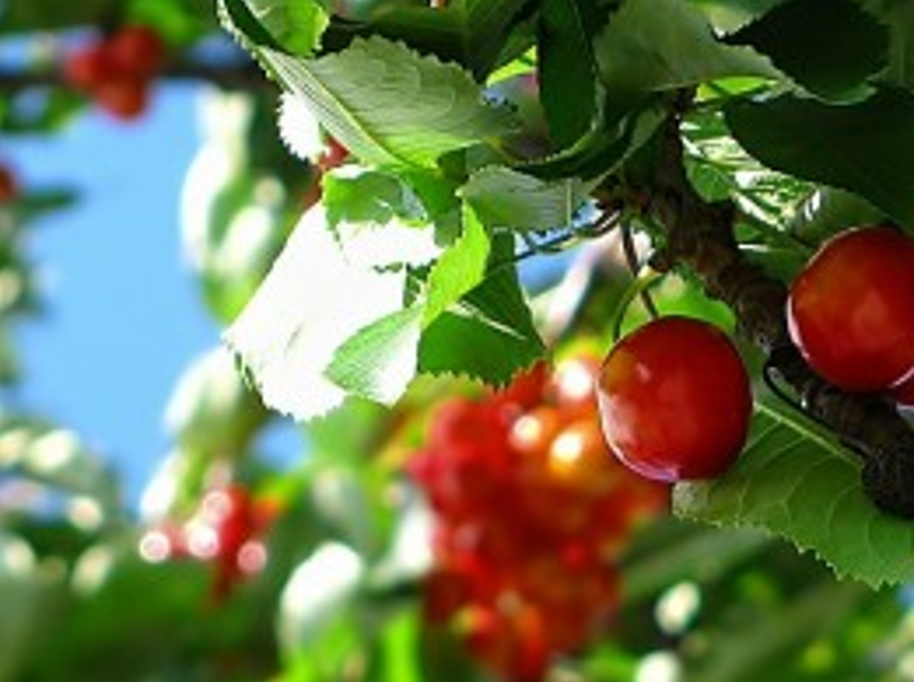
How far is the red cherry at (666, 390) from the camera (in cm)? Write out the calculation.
Edge pixels: (675, 315), (675, 484)
Physical size: about 8.3 cm
Size in the image = 484 - 315 = 169 px
Focal length: about 2730 px
Depth = focal length * physical size / size in the image = 2730 * 8.3 / 169 = 134.1 cm
